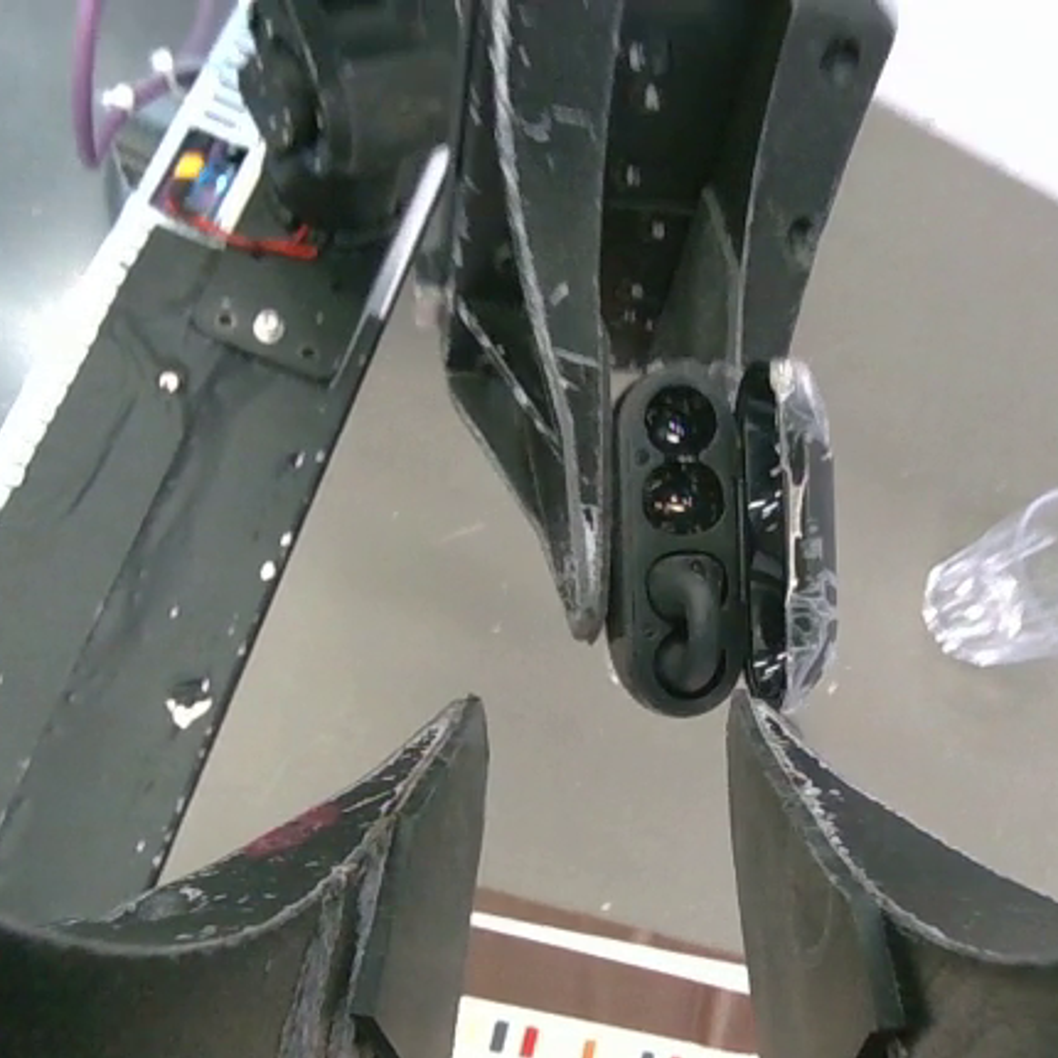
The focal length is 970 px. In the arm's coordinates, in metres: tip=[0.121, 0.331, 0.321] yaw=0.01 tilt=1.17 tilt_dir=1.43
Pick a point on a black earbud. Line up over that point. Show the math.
Black earbud: at (685, 579)
Going straight down, the gripper lands at: (372, 812)
Gap right in the picture: about 0.022 m
Gap up in the picture: about 0.033 m
Picture right, in the arm's axes = (cos(yaw), sin(yaw)) = (cos(0.01), sin(0.01)) = (1.000, 0.010)
Picture up, in the arm's axes = (-sin(yaw), cos(yaw)) = (-0.010, 1.000)
Move = gap right * picture right + gap up * picture up = 0.022 * (1.000, 0.010) + 0.033 * (-0.010, 1.000) = (0.022, 0.033) m
Target = tip + move = (0.121, 0.331) + (0.022, 0.033) = (0.143, 0.364) m
Length of the move = sqrt(0.022^2 + 0.033^2) = 0.040 m
Lined up before the move (within 0.02 m)? 0.040 >= 0.02, so no
